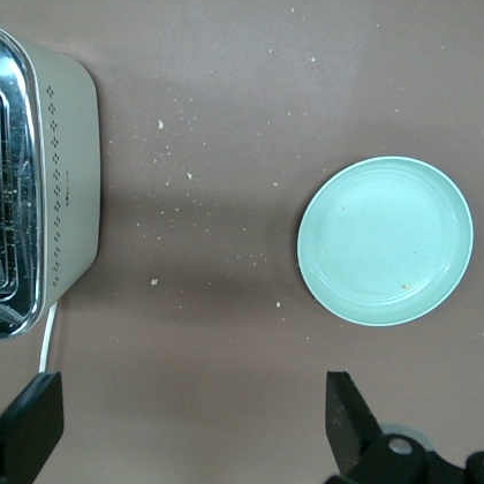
Question: Would tapping the toaster located at x=6, y=104 from the left move it closer to the middle of the image?
Answer: Yes

Question: To remove the toaster located at x=6, y=104 from the shot by discarding one half, right or left, which half goes?
Answer: Left

